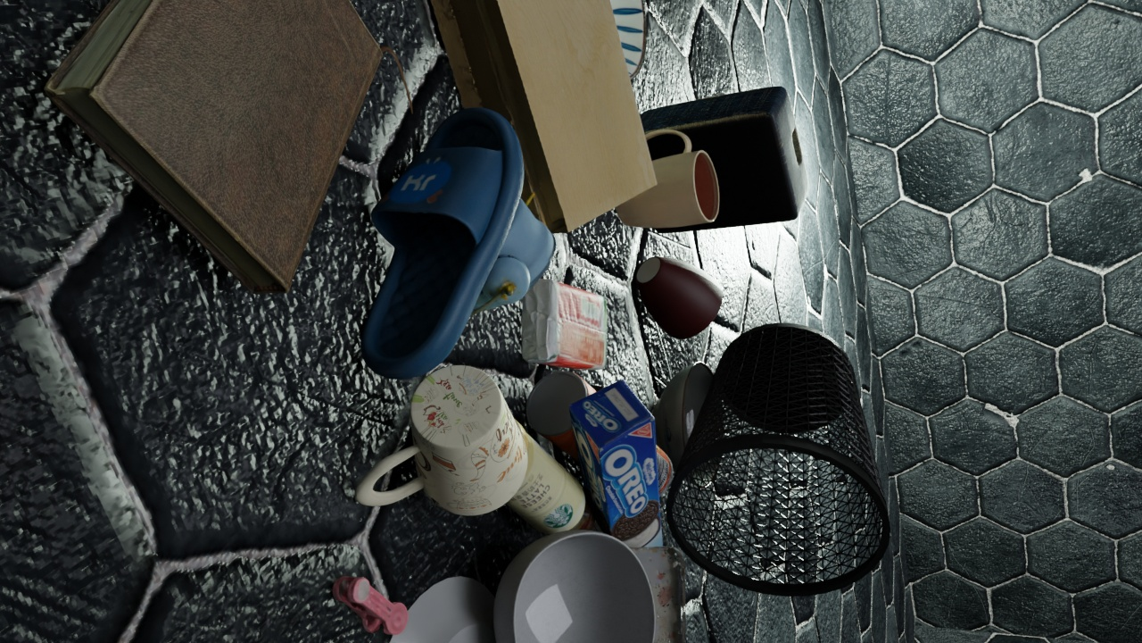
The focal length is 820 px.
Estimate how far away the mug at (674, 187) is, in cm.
93.6
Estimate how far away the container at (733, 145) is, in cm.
98.1
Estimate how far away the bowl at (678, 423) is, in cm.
100.2
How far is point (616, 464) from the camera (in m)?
0.719
